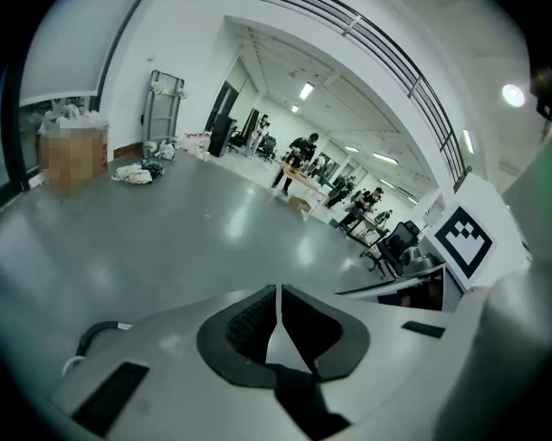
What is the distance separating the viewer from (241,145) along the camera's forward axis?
5184mm

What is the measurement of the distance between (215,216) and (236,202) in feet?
1.407

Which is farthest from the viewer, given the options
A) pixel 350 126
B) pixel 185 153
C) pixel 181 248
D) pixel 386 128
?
pixel 350 126

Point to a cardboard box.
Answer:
(71, 155)

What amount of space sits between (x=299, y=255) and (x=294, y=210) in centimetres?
110.3

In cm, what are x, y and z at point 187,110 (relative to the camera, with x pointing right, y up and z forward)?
(-154.5, 192.1, 177.1)

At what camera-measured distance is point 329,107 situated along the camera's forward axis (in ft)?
11.117

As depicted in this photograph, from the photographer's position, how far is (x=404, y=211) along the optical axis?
4799 mm

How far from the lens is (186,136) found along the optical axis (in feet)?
6.908

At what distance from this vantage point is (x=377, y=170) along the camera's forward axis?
16.810 feet

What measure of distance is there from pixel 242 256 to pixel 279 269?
34.0 centimetres

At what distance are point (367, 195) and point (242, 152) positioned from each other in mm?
4555

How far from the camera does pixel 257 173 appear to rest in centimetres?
382.4

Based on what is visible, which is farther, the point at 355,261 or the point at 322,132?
the point at 322,132

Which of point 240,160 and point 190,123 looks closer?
point 190,123

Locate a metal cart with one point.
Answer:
[166,107]

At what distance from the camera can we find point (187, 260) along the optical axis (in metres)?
0.805

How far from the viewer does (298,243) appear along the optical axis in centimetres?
164.2

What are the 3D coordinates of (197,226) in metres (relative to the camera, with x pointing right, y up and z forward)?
(-0.656, -0.050, 1.063)
